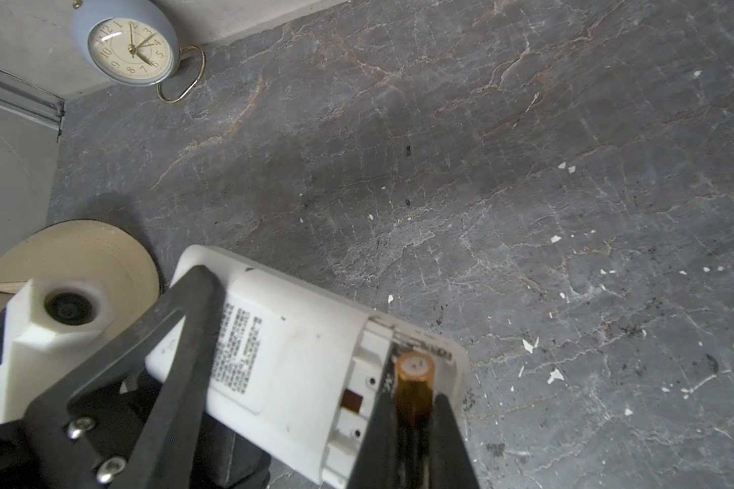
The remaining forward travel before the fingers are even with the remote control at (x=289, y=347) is 27 mm.
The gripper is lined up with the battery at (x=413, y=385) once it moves 0 mm to the right and 13 mm up.
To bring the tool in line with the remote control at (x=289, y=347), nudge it left.
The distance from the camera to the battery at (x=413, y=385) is 86 mm.
